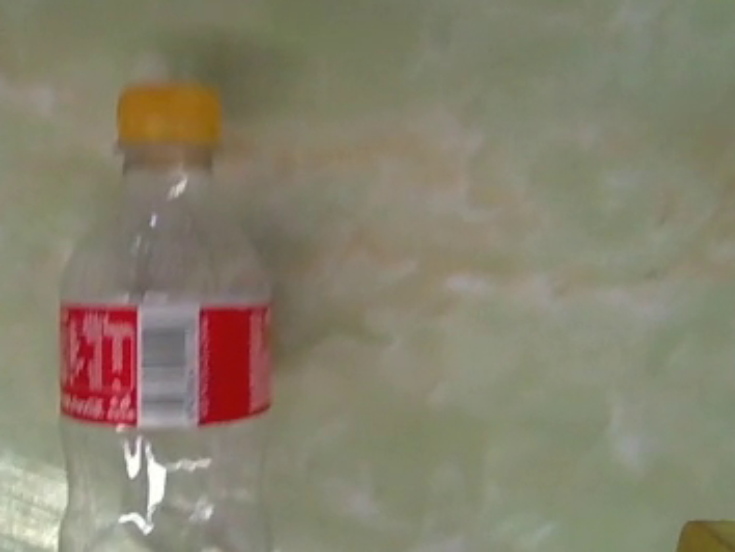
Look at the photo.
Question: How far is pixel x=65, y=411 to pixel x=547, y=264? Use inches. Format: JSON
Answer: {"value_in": 6.1}

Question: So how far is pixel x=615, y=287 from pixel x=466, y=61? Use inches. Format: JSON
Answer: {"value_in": 3.5}

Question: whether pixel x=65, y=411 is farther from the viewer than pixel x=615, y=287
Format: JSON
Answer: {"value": false}

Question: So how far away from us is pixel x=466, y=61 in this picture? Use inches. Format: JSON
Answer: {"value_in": 10.4}

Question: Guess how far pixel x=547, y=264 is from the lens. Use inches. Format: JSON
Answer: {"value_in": 10.5}

